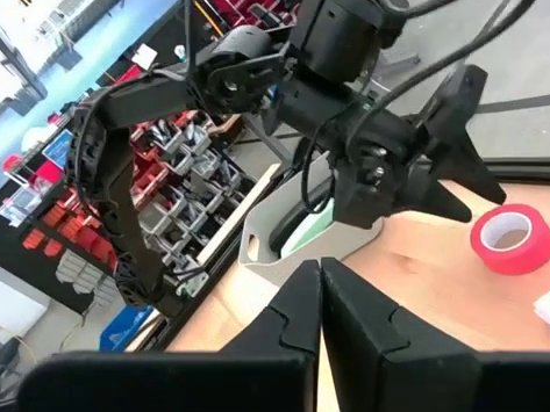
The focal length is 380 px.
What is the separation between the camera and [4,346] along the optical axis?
455.9 cm

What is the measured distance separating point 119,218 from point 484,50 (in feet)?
8.390

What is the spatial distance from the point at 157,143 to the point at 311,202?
1928mm

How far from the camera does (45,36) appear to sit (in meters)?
4.119

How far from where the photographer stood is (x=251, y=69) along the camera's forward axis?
319mm

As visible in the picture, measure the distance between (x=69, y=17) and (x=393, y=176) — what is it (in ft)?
16.233

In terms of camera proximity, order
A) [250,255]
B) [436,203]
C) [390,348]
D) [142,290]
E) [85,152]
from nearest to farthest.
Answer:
1. [390,348]
2. [436,203]
3. [85,152]
4. [250,255]
5. [142,290]

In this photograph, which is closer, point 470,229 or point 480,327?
point 480,327

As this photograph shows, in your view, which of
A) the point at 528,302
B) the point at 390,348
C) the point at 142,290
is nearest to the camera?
the point at 390,348

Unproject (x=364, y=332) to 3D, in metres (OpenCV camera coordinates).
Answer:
(0.015, 0.022, 0.064)

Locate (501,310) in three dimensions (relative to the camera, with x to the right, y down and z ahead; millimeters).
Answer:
(187, 86, 304)

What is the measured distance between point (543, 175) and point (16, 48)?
4.817 meters

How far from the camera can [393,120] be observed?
31.6cm

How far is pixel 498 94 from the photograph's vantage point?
1.932 m

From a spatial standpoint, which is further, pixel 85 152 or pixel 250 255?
pixel 250 255

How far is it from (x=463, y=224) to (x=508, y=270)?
0.274 feet

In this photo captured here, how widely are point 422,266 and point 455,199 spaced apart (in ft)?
0.274

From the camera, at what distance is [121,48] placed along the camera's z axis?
175.99 inches

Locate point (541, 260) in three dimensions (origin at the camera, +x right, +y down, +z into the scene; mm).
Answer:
(220, 45, 303)

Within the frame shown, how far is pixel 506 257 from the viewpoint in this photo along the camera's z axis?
0.312m

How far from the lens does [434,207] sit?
1.143ft

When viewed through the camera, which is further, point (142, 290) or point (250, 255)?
point (142, 290)

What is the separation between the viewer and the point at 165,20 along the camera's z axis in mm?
4597
